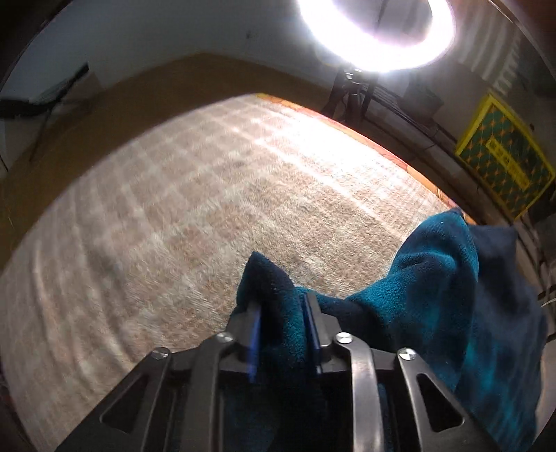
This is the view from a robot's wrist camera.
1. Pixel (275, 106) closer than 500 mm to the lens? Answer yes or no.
yes
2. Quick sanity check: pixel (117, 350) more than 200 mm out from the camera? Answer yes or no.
no
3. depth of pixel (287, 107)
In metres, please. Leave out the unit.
0.304
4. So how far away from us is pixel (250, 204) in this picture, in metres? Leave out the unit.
0.185
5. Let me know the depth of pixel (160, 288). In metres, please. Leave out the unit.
0.137
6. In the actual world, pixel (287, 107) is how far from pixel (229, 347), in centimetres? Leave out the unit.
34.6
